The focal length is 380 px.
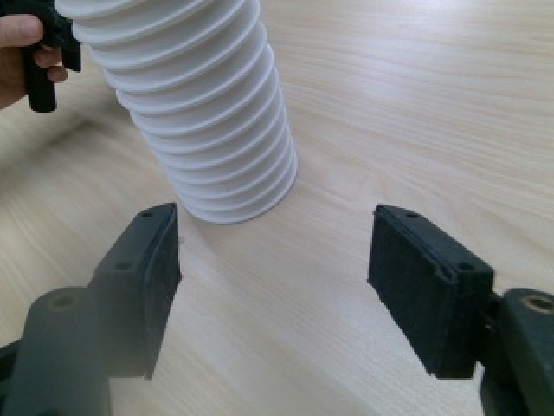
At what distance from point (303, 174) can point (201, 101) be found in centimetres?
10.1

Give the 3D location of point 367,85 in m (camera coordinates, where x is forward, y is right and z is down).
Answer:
(0.297, 0.069, -0.094)

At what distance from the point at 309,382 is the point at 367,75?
9.22 inches

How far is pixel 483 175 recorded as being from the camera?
0.223 m

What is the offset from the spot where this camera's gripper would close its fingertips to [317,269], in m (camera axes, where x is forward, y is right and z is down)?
(0.095, 0.024, 0.025)

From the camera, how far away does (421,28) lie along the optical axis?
1.081 feet

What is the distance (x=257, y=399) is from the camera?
6.76 inches

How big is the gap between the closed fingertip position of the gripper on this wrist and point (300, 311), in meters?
0.094

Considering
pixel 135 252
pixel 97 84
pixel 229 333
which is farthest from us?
pixel 97 84

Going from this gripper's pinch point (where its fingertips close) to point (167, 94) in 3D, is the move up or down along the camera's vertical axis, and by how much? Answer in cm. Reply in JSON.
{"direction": "up", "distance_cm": 6.1}

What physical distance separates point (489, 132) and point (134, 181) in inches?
9.76

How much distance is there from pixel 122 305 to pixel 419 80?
0.917ft

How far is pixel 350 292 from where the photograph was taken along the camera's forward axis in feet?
0.642

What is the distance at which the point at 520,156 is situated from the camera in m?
0.226

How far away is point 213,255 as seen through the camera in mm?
227

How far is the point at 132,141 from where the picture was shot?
12.72 inches

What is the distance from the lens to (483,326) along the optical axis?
0.248ft

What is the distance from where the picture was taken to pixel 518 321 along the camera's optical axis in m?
0.066

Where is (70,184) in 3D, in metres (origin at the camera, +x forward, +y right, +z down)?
(0.304, -0.176, -0.020)

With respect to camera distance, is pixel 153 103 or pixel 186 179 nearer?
pixel 153 103

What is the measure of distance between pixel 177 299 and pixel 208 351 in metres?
0.038

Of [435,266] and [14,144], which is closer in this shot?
[435,266]

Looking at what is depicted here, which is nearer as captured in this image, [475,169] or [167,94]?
[167,94]

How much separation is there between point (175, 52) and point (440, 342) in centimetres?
14.0

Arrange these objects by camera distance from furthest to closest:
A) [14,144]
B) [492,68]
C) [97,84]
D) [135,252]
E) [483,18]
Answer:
1. [97,84]
2. [14,144]
3. [483,18]
4. [492,68]
5. [135,252]

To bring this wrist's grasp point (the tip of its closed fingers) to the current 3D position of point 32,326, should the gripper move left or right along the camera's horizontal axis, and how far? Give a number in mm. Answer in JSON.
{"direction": "left", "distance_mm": 37}

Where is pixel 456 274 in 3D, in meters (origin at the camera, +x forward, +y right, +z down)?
(0.074, 0.034, 0.013)
